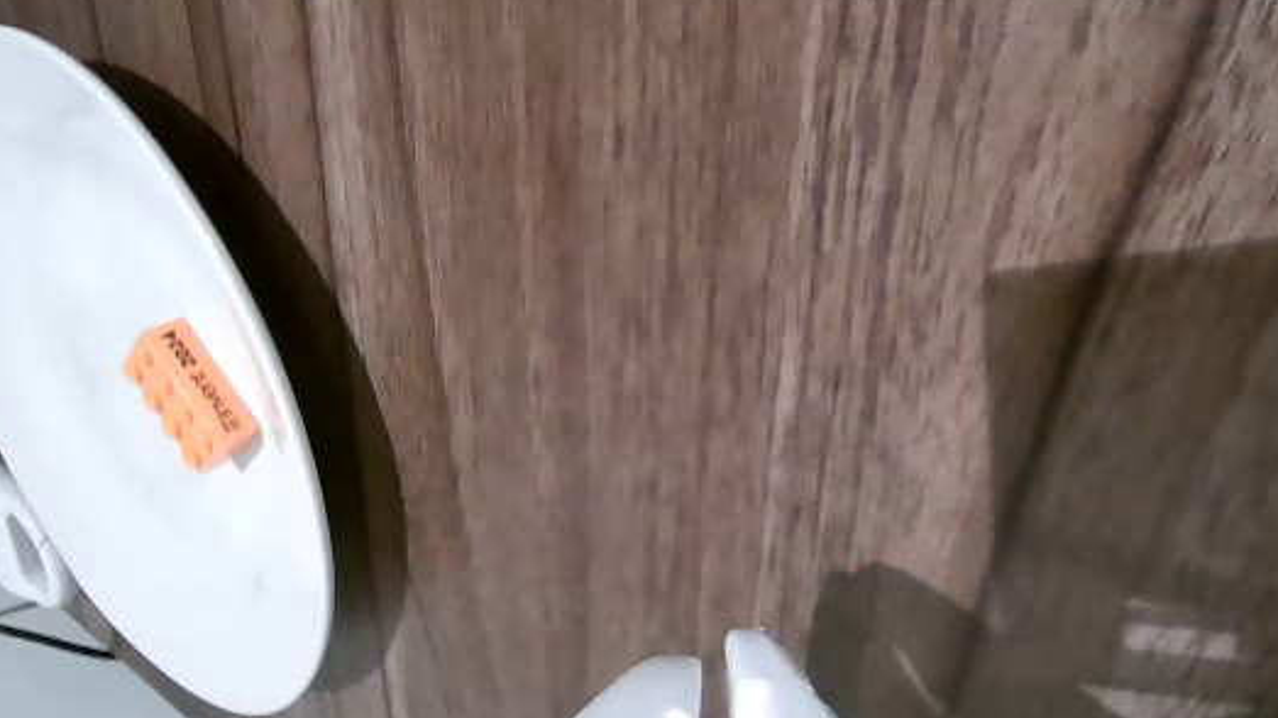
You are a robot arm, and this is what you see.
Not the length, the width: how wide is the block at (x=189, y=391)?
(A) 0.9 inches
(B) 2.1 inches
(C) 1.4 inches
A
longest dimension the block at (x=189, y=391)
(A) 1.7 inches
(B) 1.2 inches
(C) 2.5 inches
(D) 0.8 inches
A
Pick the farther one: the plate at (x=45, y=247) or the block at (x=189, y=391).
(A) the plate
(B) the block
A
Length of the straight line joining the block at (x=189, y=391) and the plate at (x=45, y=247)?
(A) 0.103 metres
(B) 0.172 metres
A
